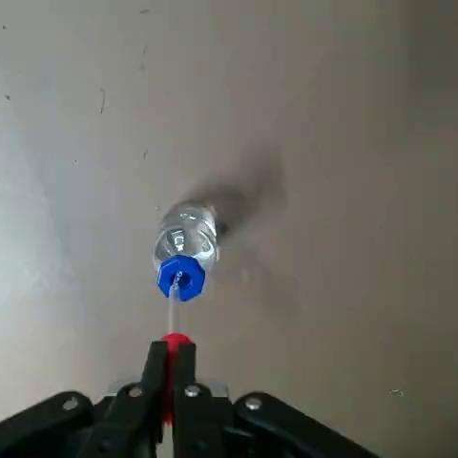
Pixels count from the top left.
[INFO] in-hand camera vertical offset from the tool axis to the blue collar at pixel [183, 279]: Up by 4 mm
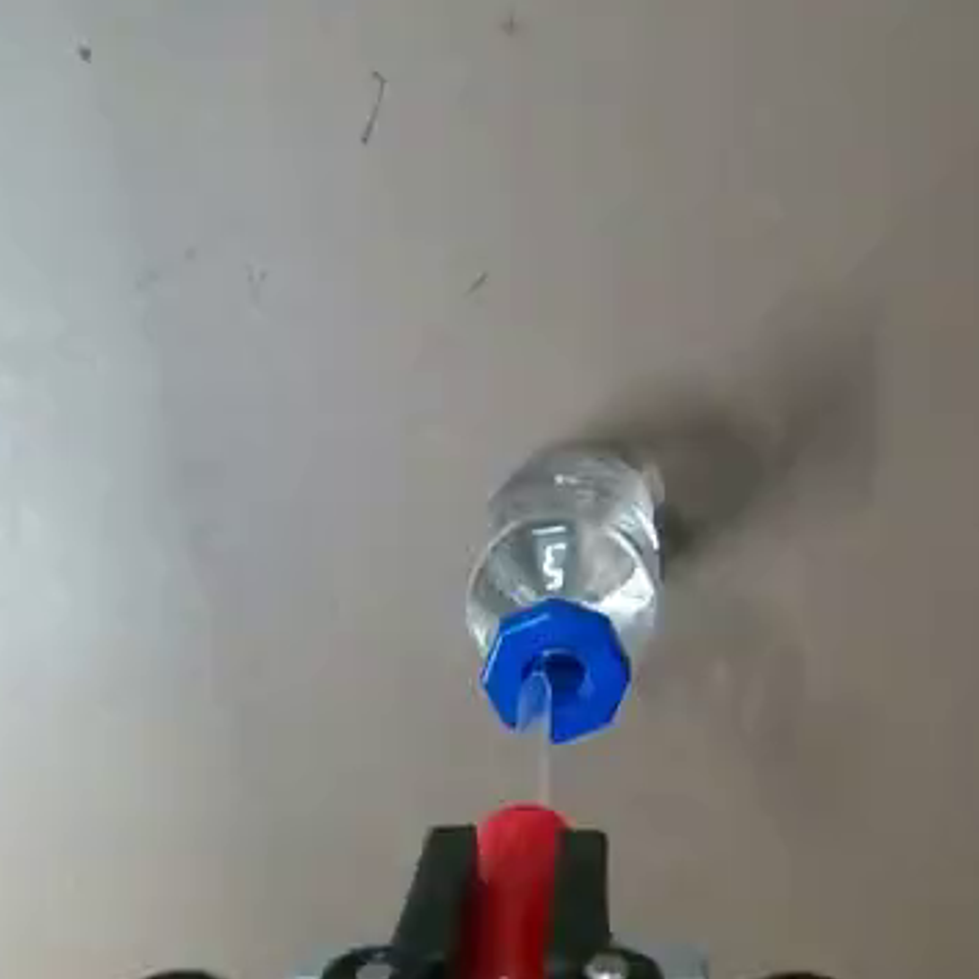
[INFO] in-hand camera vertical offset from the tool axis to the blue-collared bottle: Up by 24 mm
